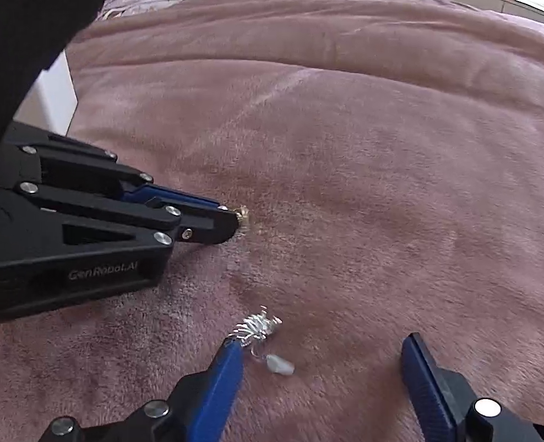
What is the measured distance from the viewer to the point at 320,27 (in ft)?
1.311

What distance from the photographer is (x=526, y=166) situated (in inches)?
7.58

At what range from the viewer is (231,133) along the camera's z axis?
0.802 feet

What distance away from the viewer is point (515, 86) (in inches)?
10.90

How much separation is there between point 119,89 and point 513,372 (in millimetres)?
461

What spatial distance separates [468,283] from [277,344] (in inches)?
3.55

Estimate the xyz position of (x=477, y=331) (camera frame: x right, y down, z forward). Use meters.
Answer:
(0.084, 0.045, 0.116)

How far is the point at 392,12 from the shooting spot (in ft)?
1.411

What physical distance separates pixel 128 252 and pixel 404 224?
0.427 ft

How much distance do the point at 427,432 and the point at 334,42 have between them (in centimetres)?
40.4

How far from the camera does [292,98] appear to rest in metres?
0.277

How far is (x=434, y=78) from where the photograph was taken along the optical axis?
29.9cm

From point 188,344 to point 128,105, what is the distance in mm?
285

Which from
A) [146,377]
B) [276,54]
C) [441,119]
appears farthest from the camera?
[276,54]

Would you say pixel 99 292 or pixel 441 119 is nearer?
pixel 99 292

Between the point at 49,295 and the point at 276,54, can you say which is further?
the point at 276,54

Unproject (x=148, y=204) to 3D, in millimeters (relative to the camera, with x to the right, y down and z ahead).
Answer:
(-55, -8, 143)

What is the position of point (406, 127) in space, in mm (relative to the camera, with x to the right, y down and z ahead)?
(97, -72, 231)

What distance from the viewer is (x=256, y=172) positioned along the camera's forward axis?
206 mm

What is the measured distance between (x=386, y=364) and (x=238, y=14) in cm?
60.1

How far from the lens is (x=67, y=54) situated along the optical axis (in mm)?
641

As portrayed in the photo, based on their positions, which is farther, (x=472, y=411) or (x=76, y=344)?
(x=76, y=344)

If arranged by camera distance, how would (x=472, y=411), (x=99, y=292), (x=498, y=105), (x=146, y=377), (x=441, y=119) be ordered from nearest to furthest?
(x=472, y=411) < (x=99, y=292) < (x=146, y=377) < (x=441, y=119) < (x=498, y=105)
